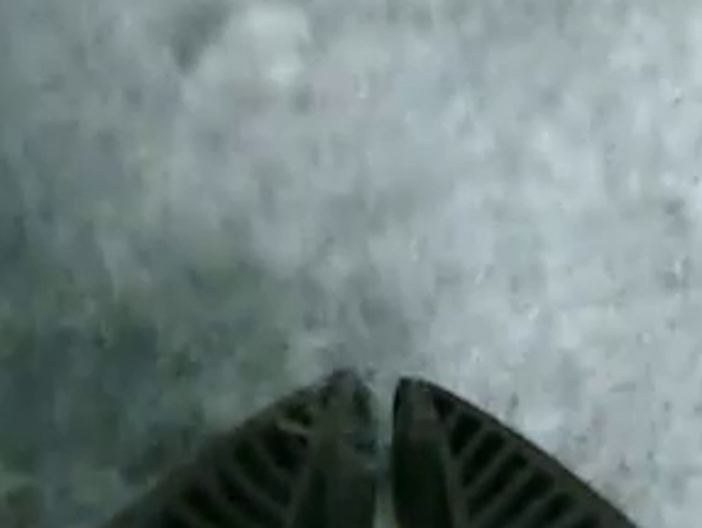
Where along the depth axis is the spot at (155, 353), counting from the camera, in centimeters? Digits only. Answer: 14.1
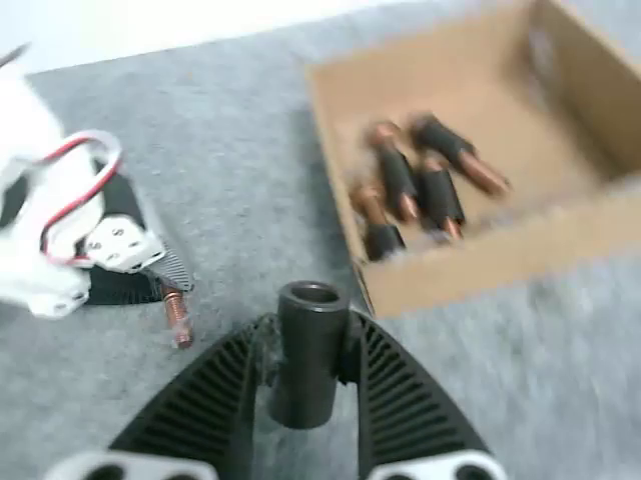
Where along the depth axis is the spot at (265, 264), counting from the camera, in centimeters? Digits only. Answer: 27.2
